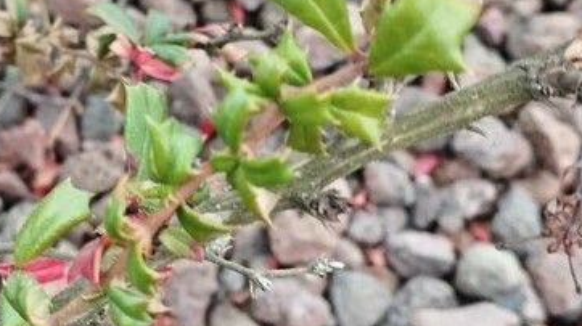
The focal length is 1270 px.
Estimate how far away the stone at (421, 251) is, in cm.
44.1
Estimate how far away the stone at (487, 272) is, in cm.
43.3
